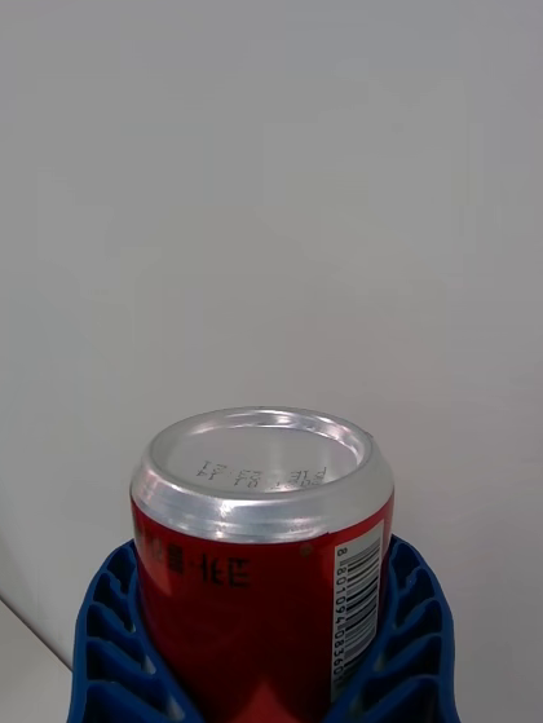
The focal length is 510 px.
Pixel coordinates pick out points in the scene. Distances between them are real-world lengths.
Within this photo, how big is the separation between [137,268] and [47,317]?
120 millimetres

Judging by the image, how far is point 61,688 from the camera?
1.666 feet

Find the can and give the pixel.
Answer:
(263, 565)

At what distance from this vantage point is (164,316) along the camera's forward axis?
0.903 feet

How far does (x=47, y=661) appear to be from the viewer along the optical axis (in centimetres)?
53.6

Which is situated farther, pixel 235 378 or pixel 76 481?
pixel 76 481

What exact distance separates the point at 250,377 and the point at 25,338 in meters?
0.230

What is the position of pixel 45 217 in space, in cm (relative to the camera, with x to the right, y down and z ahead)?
(-14.5, -9.2, 32.3)

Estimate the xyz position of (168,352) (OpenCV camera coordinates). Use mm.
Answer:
(-57, -5, 283)

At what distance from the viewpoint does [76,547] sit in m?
0.440

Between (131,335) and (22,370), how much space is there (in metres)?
0.165

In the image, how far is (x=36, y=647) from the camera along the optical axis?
1.816 ft

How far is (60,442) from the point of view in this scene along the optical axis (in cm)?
40.0

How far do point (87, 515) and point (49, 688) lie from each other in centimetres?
25.0

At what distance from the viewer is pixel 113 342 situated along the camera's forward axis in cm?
31.3

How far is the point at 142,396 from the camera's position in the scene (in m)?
0.309
